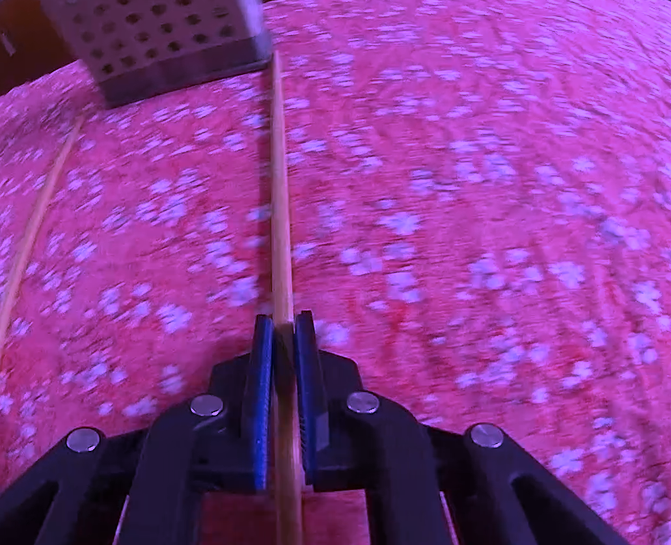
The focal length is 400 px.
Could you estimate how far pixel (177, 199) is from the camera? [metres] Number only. 0.174
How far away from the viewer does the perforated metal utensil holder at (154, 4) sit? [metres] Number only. 0.179
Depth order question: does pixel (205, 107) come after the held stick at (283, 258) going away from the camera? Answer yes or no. Yes
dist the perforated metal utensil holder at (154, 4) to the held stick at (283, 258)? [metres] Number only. 0.176
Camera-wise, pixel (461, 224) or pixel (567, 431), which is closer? pixel (567, 431)
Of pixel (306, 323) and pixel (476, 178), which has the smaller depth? pixel (306, 323)
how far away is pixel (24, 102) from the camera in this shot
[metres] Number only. 0.290
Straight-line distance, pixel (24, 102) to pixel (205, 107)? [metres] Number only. 0.261
